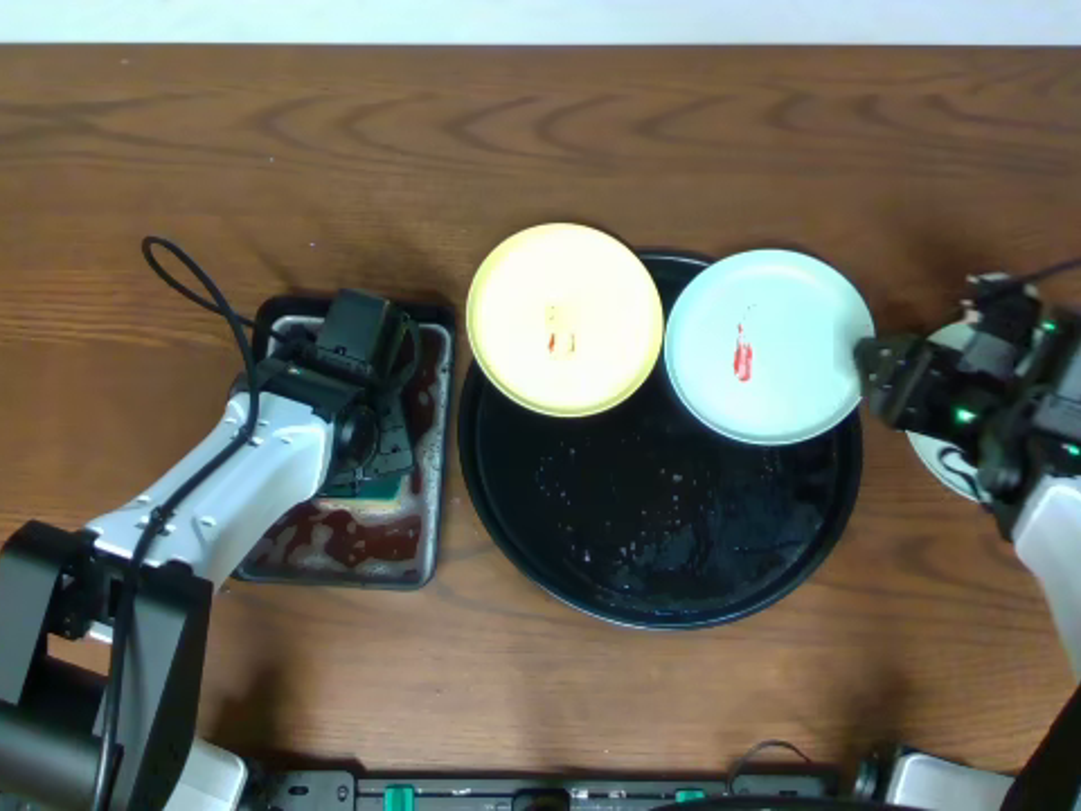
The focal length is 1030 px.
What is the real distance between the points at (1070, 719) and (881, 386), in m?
0.369
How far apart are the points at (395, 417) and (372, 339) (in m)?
0.130
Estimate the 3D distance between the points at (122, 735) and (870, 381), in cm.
62.0
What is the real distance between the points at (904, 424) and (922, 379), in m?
0.037
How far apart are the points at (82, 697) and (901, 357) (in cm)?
61.4
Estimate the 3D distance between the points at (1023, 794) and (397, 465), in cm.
48.1
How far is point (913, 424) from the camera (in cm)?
77.8
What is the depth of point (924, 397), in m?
0.770
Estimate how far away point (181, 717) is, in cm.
47.5
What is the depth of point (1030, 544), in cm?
60.4
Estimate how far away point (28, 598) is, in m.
0.450
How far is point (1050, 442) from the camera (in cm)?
63.0
